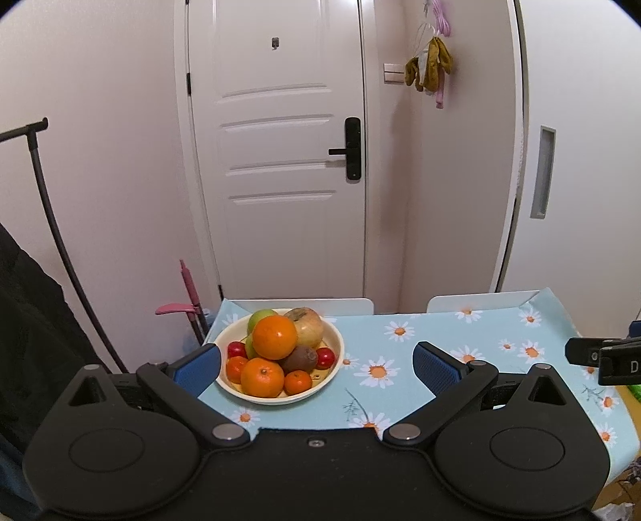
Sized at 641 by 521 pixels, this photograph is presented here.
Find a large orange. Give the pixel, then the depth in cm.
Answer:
(275, 337), 37.2 cm

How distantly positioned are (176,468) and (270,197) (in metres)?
1.345

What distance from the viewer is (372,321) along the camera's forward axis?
1.732 feet

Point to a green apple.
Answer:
[259, 317]

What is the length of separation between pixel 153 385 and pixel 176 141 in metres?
1.353

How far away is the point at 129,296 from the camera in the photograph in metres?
0.860

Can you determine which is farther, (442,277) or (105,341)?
(442,277)

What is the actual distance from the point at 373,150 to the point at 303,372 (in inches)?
42.54

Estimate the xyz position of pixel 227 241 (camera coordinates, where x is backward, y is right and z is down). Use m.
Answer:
(-1.421, -0.444, -0.176)

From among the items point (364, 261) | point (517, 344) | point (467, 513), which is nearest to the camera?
point (467, 513)

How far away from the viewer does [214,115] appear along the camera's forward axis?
1.127 metres

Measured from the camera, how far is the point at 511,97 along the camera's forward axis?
405 millimetres

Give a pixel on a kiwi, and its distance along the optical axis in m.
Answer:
[299,358], 0.388 m

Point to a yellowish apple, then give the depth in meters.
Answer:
[309,327], 0.428 meters

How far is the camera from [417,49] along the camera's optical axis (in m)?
0.814

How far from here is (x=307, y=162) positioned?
1232 mm

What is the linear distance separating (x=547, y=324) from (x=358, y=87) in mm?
1108

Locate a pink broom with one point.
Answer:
(189,283)

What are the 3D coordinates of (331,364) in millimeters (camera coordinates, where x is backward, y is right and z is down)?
(-417, 19, 124)

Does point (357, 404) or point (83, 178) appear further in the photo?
point (83, 178)

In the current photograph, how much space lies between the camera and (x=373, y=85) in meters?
1.050

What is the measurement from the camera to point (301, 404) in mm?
380

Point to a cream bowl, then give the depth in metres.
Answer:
(335, 367), 0.392 metres
